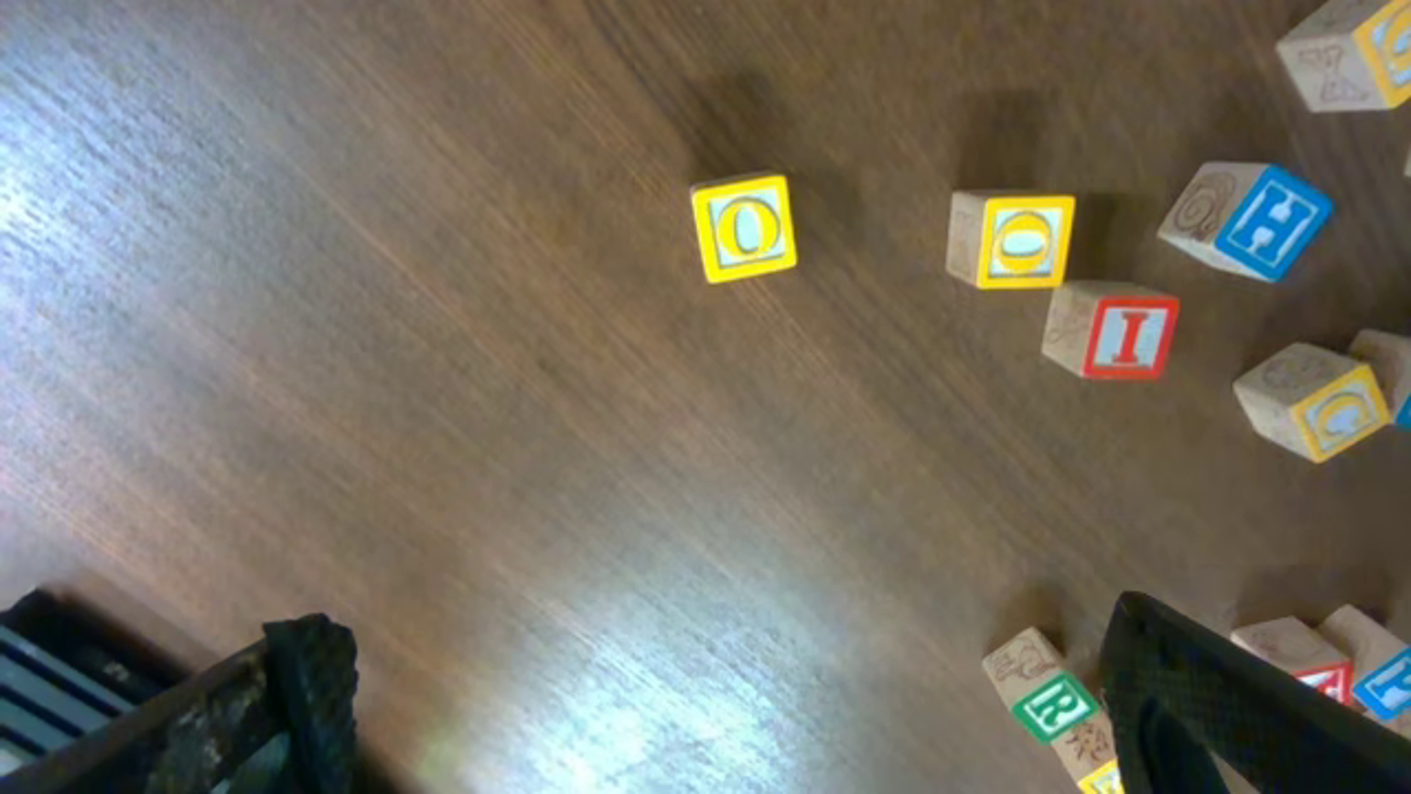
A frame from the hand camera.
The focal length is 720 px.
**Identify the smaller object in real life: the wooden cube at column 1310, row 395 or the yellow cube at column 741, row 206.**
the yellow cube

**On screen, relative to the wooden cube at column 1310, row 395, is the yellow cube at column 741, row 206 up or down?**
up

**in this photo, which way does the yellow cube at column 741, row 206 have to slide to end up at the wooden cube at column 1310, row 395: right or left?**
right

